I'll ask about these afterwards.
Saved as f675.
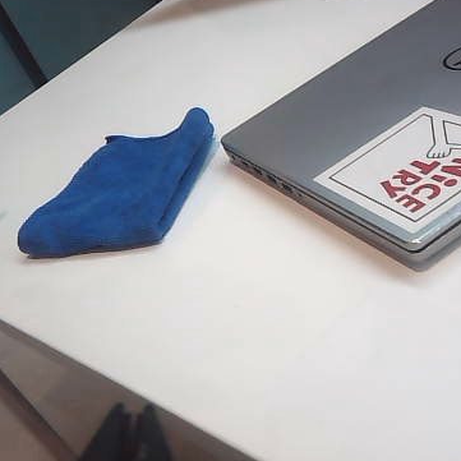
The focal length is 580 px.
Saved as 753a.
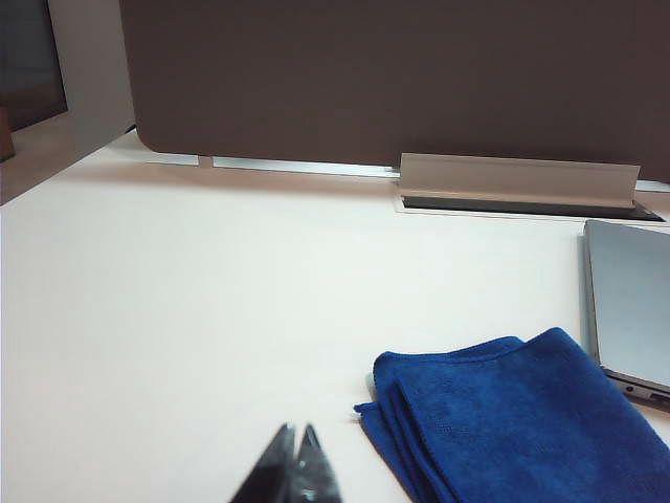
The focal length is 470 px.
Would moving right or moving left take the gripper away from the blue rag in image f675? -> Right.
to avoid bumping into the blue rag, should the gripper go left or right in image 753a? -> Left.
